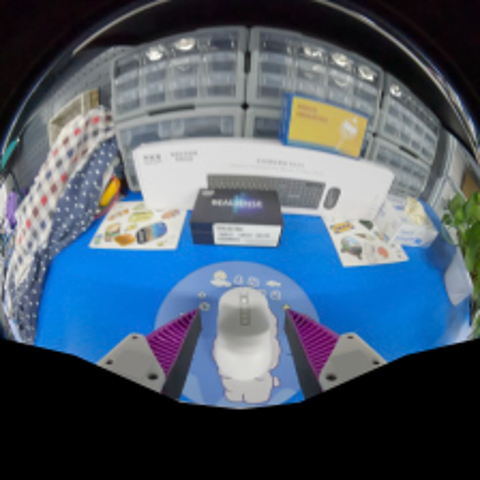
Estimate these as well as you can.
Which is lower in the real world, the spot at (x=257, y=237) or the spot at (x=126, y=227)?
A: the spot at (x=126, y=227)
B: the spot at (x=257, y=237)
A
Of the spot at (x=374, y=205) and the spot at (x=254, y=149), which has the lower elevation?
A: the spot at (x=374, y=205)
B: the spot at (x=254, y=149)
A
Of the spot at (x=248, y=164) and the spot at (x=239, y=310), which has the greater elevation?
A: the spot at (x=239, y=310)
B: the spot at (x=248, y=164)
B
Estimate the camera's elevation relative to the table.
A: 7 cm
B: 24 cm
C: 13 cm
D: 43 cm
B
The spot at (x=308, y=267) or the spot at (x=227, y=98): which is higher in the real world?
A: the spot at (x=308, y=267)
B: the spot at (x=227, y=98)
B
